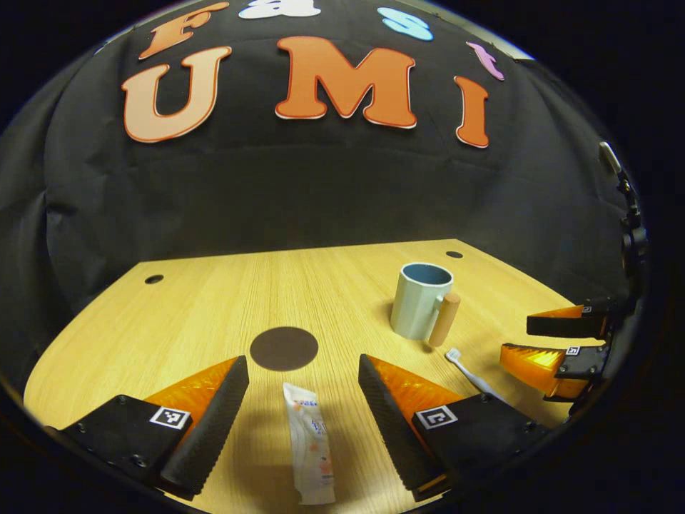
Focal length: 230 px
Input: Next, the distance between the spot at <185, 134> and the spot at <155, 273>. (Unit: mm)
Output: 447 mm.
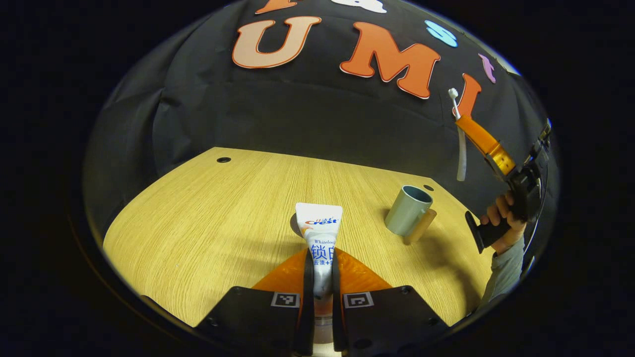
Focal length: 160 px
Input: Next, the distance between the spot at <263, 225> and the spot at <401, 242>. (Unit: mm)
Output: 280 mm.
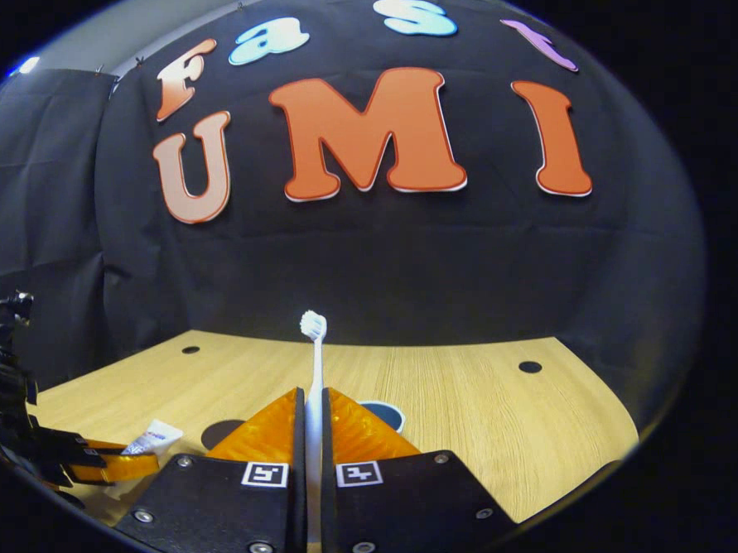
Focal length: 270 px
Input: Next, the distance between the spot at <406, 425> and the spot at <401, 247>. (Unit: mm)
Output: 348 mm.
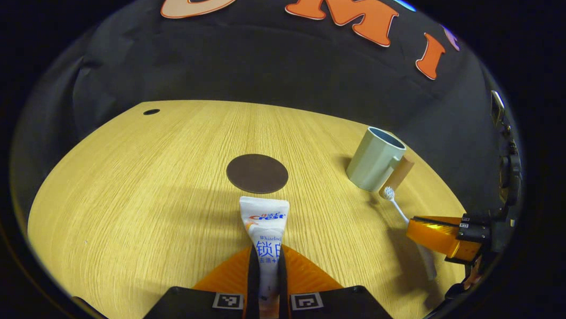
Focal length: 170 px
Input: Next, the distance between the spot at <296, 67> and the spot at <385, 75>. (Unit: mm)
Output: 358 mm.
